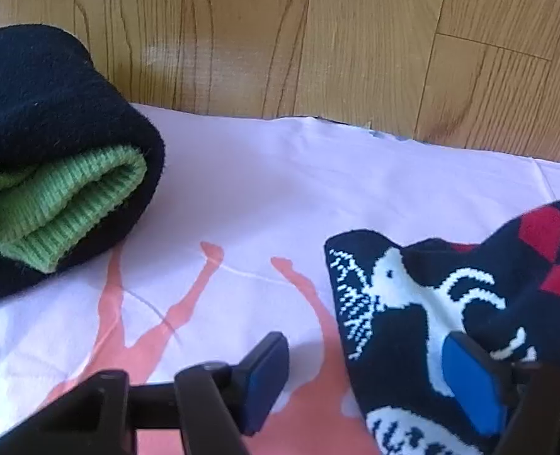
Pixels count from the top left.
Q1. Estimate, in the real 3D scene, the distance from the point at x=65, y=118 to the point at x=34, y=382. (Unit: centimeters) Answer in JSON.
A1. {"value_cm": 10.1}

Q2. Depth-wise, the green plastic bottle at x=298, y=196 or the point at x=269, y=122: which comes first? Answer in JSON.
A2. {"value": null}

